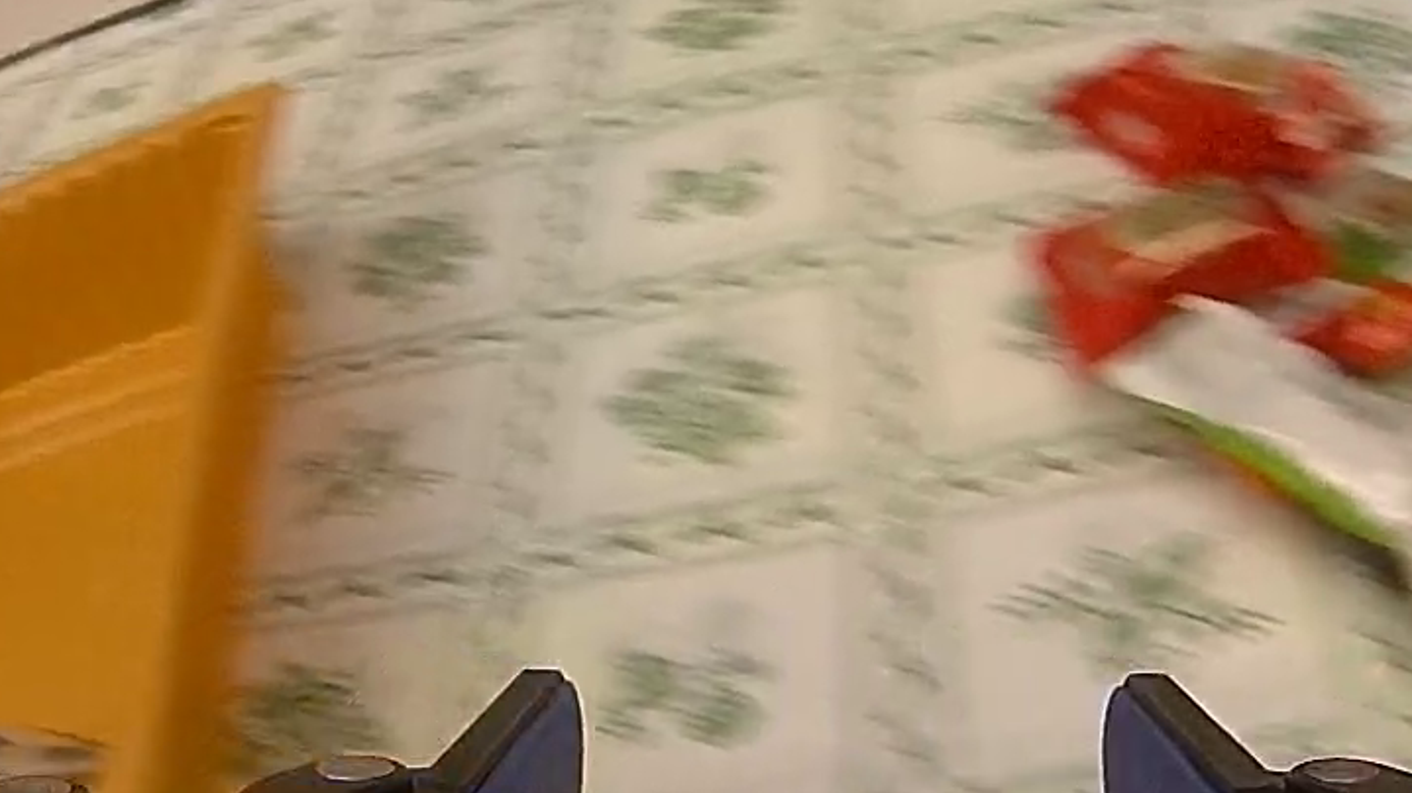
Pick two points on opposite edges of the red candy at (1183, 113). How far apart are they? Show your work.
True span ≈ 8.9 cm
Endpoints: (1059, 113), (1373, 113)
Apparent span = 1373 − 1059 = 314 px
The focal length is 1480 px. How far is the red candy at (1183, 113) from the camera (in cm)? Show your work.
Distance = focal length × true span ÷ apparent span = 1480 × 8.9 ÷ 314 = 41.9 cm
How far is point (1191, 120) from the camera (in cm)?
38.5
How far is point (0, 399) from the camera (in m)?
0.479
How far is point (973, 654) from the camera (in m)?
0.314
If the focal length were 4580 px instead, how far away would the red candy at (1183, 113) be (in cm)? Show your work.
Distance = focal length × true span ÷ apparent span = 4580 × 8.9 ÷ 314 = 129.8 cm
